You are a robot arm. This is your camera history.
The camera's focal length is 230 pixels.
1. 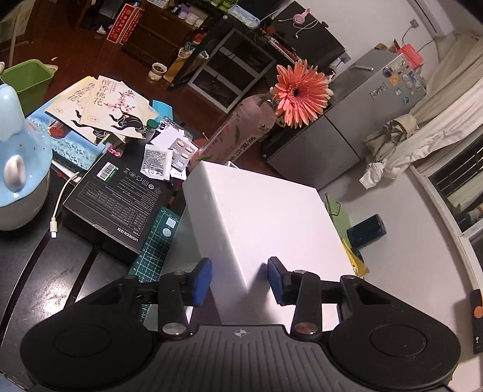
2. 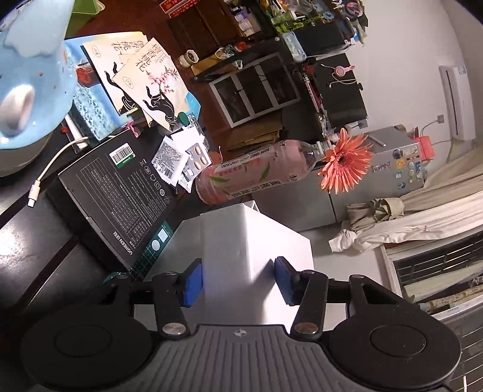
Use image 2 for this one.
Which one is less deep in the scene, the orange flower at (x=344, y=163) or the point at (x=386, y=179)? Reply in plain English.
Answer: Measured from the camera, the closer of the orange flower at (x=344, y=163) and the point at (x=386, y=179) is the orange flower at (x=344, y=163).
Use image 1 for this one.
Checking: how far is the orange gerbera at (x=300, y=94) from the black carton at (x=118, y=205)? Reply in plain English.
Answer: The direct distance between the orange gerbera at (x=300, y=94) and the black carton at (x=118, y=205) works out to 278 mm.
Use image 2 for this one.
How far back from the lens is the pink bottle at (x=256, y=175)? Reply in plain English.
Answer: From the look of it, the pink bottle at (x=256, y=175) is 321 mm from the camera.
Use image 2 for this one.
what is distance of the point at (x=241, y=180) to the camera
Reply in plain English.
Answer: The camera's distance to the point at (x=241, y=180) comes out to 331 mm.
